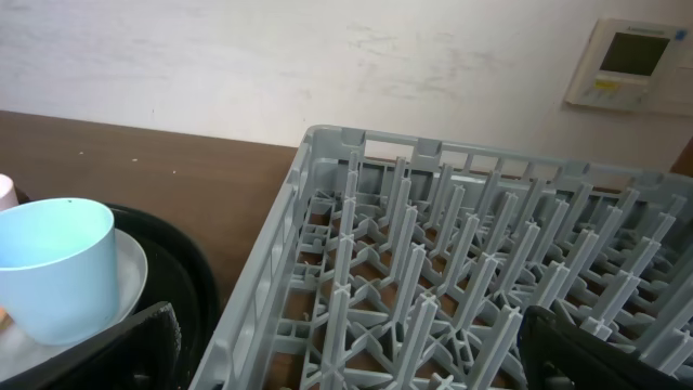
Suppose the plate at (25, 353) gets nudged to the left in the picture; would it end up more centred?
no

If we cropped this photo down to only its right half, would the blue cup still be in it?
no

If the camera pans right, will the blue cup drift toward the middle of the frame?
no

